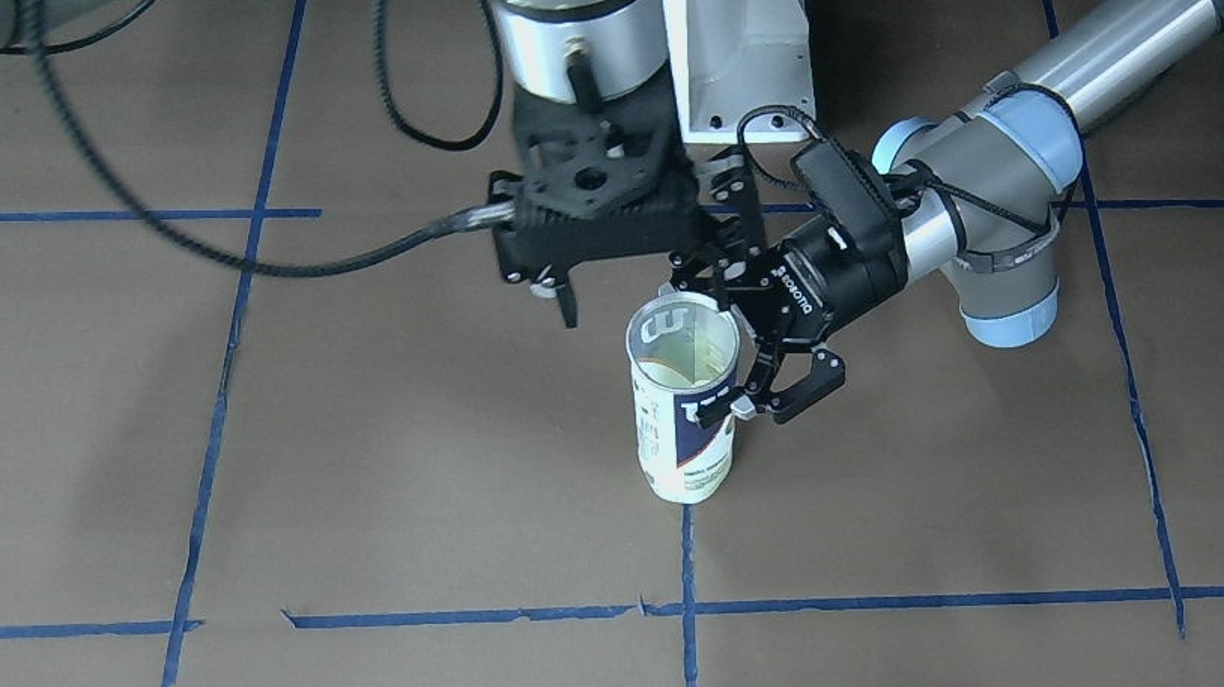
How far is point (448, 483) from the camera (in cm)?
87.3
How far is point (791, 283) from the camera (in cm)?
71.8
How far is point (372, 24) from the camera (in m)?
1.069
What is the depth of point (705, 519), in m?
0.863
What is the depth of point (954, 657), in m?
0.830
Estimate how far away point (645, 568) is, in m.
0.844
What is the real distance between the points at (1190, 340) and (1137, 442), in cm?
12.5
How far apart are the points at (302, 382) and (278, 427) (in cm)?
4.6
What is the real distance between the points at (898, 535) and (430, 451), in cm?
40.0
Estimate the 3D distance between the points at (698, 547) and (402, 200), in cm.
44.8
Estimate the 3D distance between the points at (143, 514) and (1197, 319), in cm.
93.2
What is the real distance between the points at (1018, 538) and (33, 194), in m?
0.949
